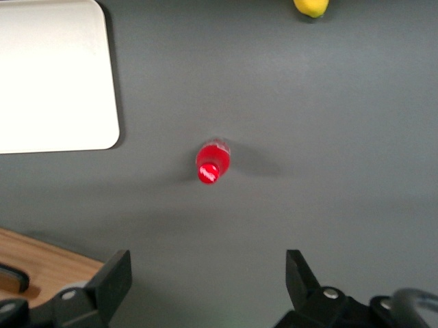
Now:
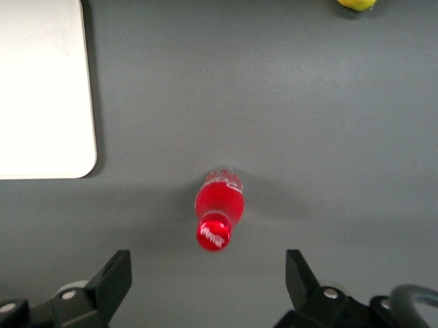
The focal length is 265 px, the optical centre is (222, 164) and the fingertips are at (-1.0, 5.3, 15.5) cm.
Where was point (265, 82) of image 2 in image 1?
[245, 72]
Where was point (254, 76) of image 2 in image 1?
[238, 68]
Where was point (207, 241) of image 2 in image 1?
[204, 177]
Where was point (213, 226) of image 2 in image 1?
[208, 168]
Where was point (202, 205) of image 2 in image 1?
[201, 158]
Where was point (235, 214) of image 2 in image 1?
[223, 164]
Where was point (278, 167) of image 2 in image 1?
[257, 137]
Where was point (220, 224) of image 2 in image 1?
[213, 167]
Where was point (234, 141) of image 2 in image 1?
[223, 117]
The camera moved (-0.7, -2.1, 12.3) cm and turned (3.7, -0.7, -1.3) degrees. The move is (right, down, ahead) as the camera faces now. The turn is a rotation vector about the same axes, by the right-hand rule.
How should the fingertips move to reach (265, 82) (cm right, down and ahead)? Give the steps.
In image 1: (245, 72)
Lens distortion: small
Corrected for the turn = (245, 72) rotated by (-3.7, 0.7, 1.3) degrees = (250, 91)
Parallax in x = 250 − 265 = -15 px
Pixels from centre = 250 − 222 = 28 px
Depth = (focal length × move right − pixels from centre × move ahead) ÷ parallax = (265 × (-0.7) − 28 × 12.3) ÷ (-15) = (-185.5 − 344.4) ÷ (-15) = -529.9 ÷ (-15) = 35.3 cm
Right of the camera = (x − centre x) × depth ÷ focal length = (265 − 222) × 35.3 ÷ 265 = 5.7 cm
Down from the camera = (y − centre y) × depth ÷ focal length = (82 − 164) × 35.3 ÷ 265 = -10.9 cm
From the fingertips = (right, down, depth) − fingertips = (5.7, -10.9, 35.3) − (-1.0, 5.3, 15.5) = (6.7, -16.2, 19.8) cm
Is that point where the fingertips would close? no
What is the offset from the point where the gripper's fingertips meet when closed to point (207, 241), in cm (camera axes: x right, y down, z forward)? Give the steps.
In image 1: (204, 177)
Lens distortion: small
Corrected for the turn = (204, 177) rotated by (-3.7, 0.7, 1.3) degrees = (207, 194)
Parallax in y = 194 − 241 = -47 px
Pixels from centre = 194 − 164 = 30 px
Depth = (focal length × move down − pixels from centre × move ahead) ÷ parallax = (265 × (-2.1) − 30 × 12.3) ÷ (-47) = (-556.5 − 369) ÷ (-47) = -925.5 ÷ (-47) = 19.7 cm
Right of the camera = (x − centre x) × depth ÷ focal length = (207 − 222) × 19.7 ÷ 265 = -1.1 cm
Down from the camera = (y − centre y) × depth ÷ focal length = (241 − 164) × 19.7 ÷ 265 = 5.7 cm
From the fingertips = (right, down, depth) − fingertips = (-1.1, 5.7, 19.7) − (-1.0, 5.3, 15.5) = (-0.1, 0.4, 4.2) cm
Is that point where the fingertips would close? no
